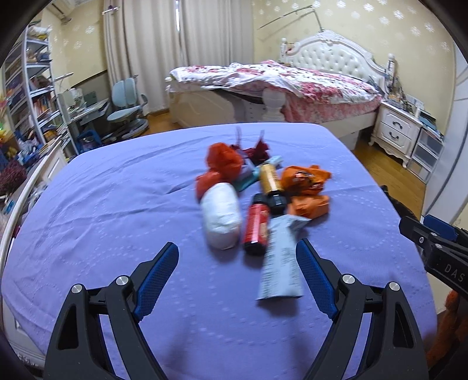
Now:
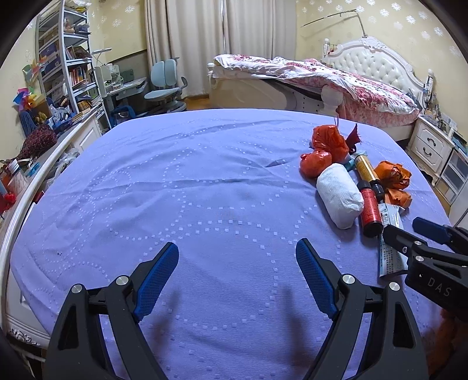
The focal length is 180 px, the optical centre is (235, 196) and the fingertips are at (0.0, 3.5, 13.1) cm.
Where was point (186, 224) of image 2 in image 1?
[102, 251]
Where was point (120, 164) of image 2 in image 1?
[68, 202]
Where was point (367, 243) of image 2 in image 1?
[252, 262]
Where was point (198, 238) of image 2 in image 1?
[107, 262]
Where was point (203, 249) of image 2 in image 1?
[108, 271]
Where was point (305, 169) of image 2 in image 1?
[198, 191]
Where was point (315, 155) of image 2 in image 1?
[206, 176]
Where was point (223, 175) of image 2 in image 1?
[131, 206]
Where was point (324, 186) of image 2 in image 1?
[203, 209]
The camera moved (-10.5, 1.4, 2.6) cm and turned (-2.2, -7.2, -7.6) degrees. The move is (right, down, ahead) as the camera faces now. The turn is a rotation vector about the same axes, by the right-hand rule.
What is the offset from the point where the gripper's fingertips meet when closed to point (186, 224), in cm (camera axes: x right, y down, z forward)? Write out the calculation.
Same point in image 1: (102, 251)
Lens distortion: too large to triangulate
Depth by eye ≈ 16.9 cm
Right of the camera ≈ -4.8 cm
Down from the camera ≈ 2.7 cm
From the fingertips = (right, down, depth) - fingertips = (-4.8, 2.7, 16.9) - (0.0, 3.5, 13.1) = (-4.8, -0.8, 3.8) cm
Between the fingers? no
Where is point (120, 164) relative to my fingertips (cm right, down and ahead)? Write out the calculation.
Same point in image 1: (68, 202)
Lens distortion: too large to triangulate
Depth by eye ≈ 25.5 cm
Right of the camera ≈ -19.4 cm
Down from the camera ≈ -5.4 cm
From the fingertips = (right, down, depth) - fingertips = (-19.4, -5.4, 25.5) - (0.0, 3.5, 13.1) = (-19.4, -8.9, 12.4) cm
Between the fingers? no
